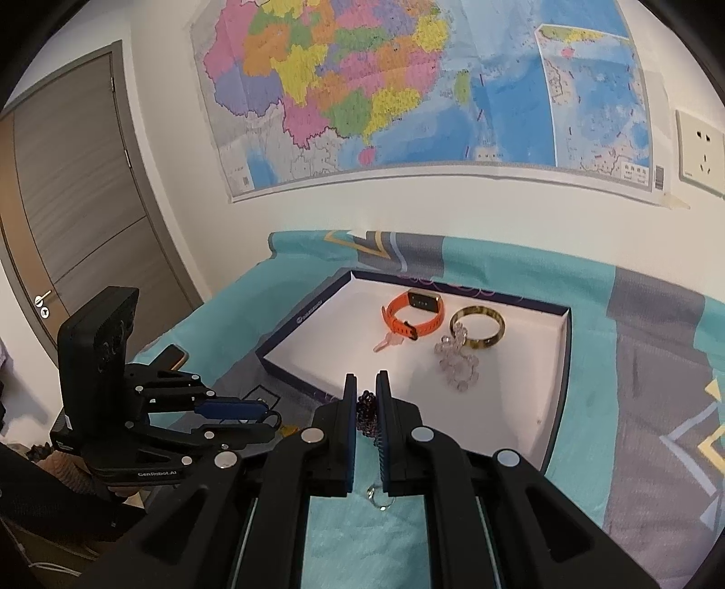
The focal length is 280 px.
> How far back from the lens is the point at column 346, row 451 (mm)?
It's about 74 millimeters away.
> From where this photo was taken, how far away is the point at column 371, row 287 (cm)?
Around 39.0 centimeters.
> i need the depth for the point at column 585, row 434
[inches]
It's about 6.2 inches away.
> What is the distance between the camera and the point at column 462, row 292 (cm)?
Approximately 31.2 centimeters.
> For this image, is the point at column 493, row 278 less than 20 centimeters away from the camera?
no
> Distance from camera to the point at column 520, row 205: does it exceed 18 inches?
no
